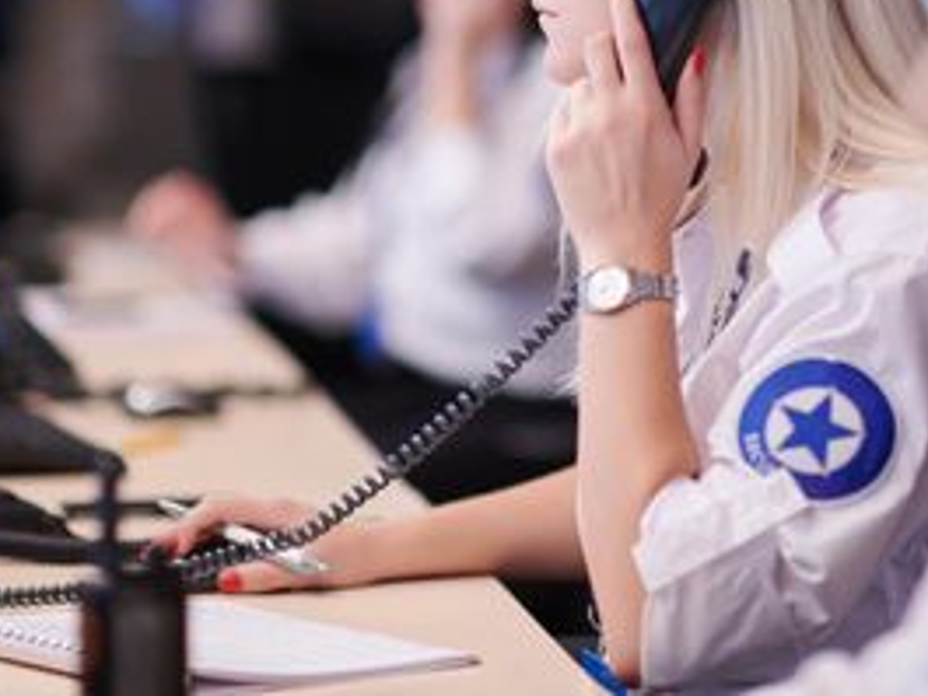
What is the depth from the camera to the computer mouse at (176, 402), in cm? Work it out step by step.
Edges: (118, 399), (222, 401)
Actual span across the line of sight ≈ 7.7 cm
Span in the image = √((222 − 118)² + (401 − 399)²) = 104 px
Focal length ≈ 6320 px
Depth = focal length × actual span ÷ span in the image = 6320 × 7.7 ÷ 104 = 467.9 cm
